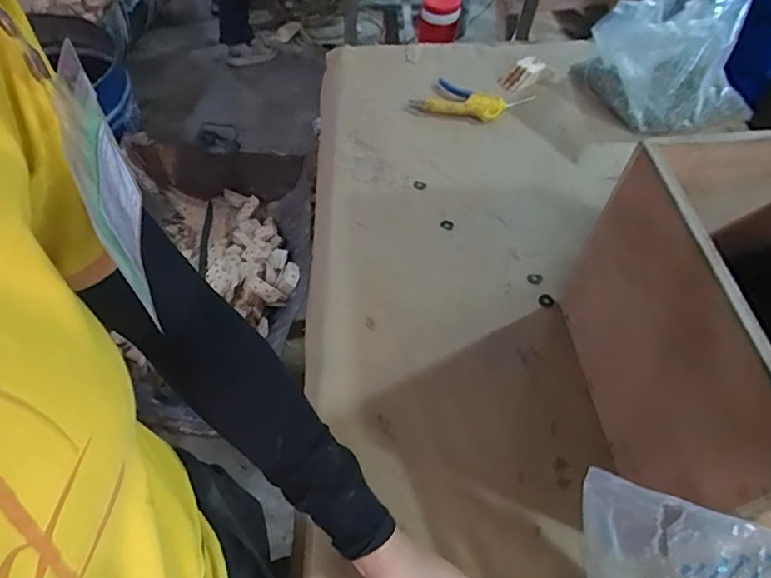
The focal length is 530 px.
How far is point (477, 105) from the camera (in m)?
0.86
